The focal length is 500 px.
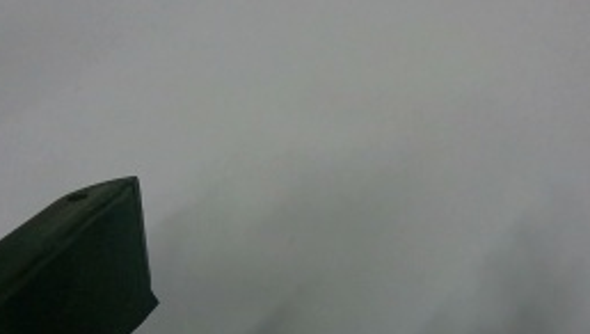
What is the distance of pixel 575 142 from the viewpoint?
153mm

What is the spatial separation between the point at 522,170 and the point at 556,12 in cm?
8.1

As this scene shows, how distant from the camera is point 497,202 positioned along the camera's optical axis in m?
0.143

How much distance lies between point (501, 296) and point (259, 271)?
0.065 m

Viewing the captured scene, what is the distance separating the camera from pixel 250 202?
146mm

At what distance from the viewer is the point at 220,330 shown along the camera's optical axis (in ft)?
0.414

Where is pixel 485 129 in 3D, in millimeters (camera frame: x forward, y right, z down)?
(158, 63, -12)

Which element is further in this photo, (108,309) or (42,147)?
(42,147)

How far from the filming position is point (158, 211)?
0.478ft

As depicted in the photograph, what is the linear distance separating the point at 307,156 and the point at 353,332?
0.182ft

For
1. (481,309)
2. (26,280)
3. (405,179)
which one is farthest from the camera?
(405,179)

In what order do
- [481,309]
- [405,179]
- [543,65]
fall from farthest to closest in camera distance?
1. [543,65]
2. [405,179]
3. [481,309]

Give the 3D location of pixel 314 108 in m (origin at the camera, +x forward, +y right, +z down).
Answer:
(0.165, 0.007, -0.019)

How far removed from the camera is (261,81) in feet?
0.565

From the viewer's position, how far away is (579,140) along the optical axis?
6.06 inches

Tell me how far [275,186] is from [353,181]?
0.076 feet

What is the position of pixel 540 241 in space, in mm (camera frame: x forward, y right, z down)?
(135, 70, 21)

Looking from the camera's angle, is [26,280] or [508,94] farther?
[508,94]

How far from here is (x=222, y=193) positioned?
0.148m

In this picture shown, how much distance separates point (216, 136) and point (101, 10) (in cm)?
7.6

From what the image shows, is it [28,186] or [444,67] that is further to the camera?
[444,67]

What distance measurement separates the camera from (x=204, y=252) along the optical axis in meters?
0.138

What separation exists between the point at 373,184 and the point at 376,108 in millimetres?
29
